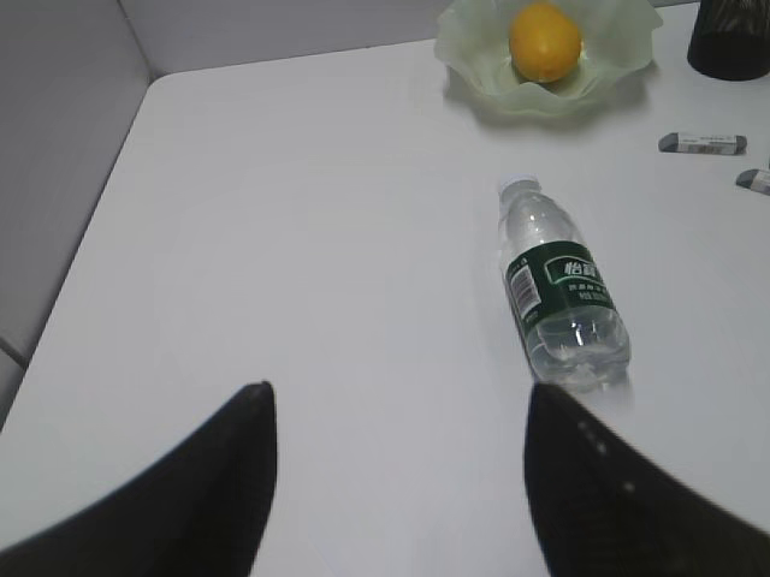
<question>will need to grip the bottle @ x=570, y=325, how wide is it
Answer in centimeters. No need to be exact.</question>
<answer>The real-world width of the bottle @ x=570, y=325 is close to 6 cm.</answer>
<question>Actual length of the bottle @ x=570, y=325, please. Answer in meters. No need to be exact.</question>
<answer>Physically, the bottle @ x=570, y=325 is about 0.16 m in length.</answer>
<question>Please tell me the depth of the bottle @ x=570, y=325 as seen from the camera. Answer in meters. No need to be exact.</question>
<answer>The z-distance from the camera to the bottle @ x=570, y=325 is 0.35 m.</answer>
